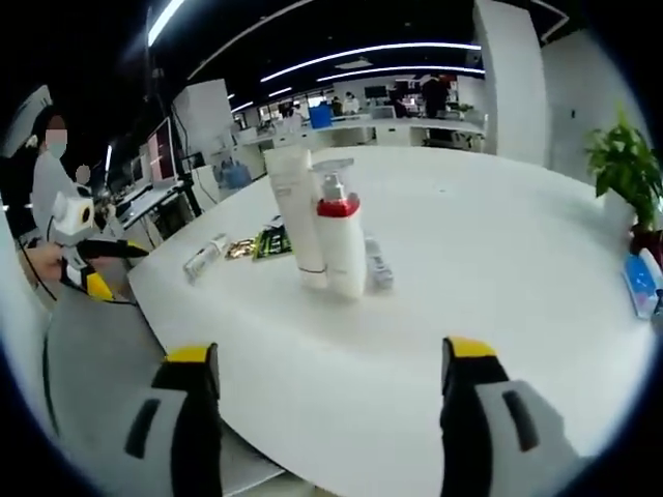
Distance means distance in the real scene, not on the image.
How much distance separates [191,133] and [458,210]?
494.9 centimetres

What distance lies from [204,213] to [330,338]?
2.104 feet

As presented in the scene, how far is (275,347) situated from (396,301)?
153 millimetres

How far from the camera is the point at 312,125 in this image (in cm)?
265.1

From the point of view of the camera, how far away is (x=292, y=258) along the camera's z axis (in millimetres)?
360

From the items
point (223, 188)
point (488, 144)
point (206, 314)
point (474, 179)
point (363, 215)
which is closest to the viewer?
point (206, 314)

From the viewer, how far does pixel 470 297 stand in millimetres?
227

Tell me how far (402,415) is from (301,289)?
207 mm

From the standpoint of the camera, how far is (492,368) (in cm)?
5.8

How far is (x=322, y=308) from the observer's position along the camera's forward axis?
10.38 inches

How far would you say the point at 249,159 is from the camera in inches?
136.40

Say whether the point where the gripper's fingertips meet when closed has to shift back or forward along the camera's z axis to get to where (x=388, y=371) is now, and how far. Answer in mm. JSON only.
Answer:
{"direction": "forward", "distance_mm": 54}

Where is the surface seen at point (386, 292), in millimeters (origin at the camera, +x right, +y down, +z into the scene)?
(72, 57, 266)

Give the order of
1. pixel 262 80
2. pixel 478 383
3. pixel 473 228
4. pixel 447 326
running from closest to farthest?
1. pixel 478 383
2. pixel 447 326
3. pixel 473 228
4. pixel 262 80

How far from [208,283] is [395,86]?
17.203ft

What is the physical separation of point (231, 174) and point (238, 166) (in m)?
0.191

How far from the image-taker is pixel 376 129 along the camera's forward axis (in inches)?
82.51

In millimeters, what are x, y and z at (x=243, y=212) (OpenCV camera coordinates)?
(-241, -97, 571)

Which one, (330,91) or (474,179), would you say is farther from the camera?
(330,91)

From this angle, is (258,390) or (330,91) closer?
(258,390)

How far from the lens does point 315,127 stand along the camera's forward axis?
2.669 meters

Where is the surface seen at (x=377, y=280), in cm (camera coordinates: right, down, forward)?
(5.8, 4.0, 25.9)

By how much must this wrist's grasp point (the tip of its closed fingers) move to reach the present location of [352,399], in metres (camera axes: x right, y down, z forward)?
(0.010, 0.085, 0.037)

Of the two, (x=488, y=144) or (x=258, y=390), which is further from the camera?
(x=488, y=144)

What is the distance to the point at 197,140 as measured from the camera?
11.481 ft

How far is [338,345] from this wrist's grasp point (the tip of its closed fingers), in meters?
0.103

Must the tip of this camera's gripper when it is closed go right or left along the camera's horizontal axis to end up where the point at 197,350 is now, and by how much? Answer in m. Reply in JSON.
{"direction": "left", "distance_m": 0.076}
